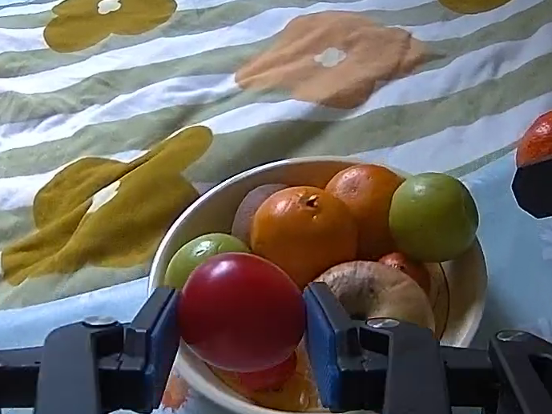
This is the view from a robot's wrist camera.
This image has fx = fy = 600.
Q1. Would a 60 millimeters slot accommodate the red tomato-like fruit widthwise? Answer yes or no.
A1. Yes

